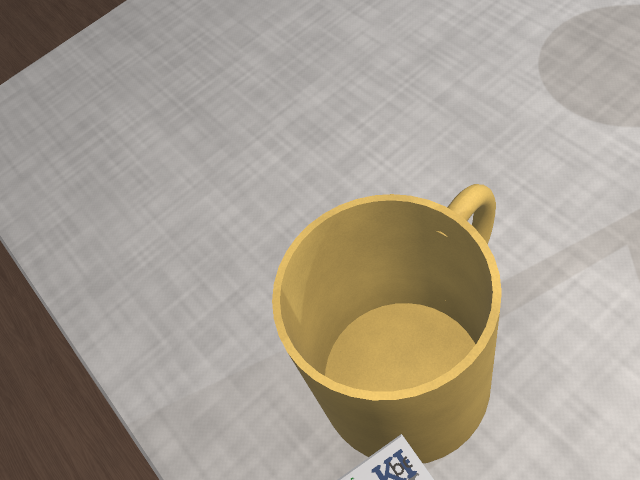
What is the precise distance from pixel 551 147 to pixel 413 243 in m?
0.142

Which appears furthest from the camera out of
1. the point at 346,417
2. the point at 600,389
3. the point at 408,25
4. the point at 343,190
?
the point at 408,25

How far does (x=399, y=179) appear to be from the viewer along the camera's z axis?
38.0cm

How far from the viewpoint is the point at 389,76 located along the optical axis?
16.72 inches

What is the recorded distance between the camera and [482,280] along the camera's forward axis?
0.826 feet

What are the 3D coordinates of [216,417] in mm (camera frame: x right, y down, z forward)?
(-52, 90, 325)

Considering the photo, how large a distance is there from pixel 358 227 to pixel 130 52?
0.302 m

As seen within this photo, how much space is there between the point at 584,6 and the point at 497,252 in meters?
0.197

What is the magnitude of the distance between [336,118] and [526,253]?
150 millimetres

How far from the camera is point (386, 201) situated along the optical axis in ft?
0.838

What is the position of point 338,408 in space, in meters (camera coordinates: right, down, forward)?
(0.007, 0.063, 0.241)

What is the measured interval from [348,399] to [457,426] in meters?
0.067

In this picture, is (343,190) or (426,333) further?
(343,190)

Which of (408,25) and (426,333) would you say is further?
(408,25)

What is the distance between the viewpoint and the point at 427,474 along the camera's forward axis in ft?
0.671

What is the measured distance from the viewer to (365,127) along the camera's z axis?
1.331 ft

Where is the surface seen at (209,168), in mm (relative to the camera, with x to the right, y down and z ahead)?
(-71, -46, 412)

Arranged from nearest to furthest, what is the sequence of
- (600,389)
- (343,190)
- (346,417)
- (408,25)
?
1. (346,417)
2. (600,389)
3. (343,190)
4. (408,25)

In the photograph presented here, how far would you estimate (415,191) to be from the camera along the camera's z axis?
0.374m

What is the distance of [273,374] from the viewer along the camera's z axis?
33.2 centimetres

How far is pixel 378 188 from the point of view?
1.246ft

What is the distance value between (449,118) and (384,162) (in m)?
0.050
